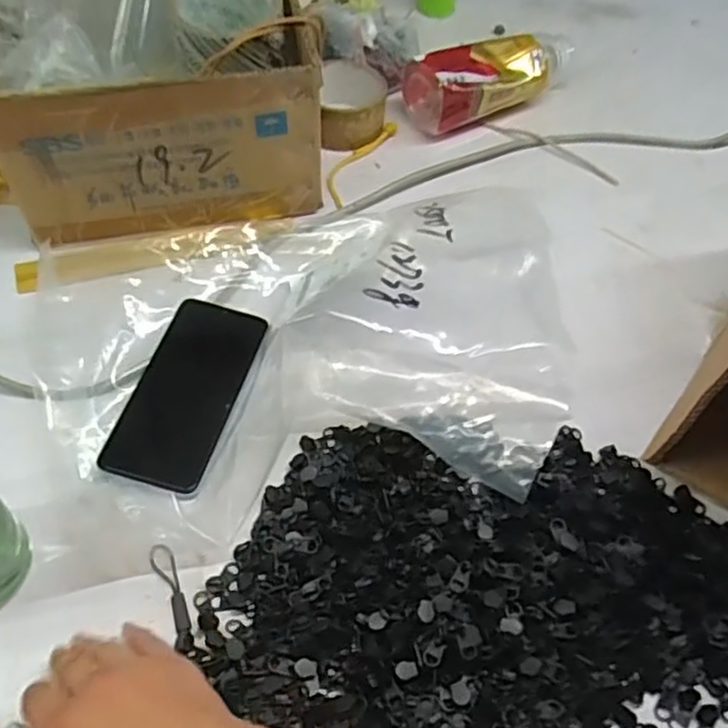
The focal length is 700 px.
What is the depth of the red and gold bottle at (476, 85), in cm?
72.8
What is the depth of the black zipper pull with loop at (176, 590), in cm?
44.8
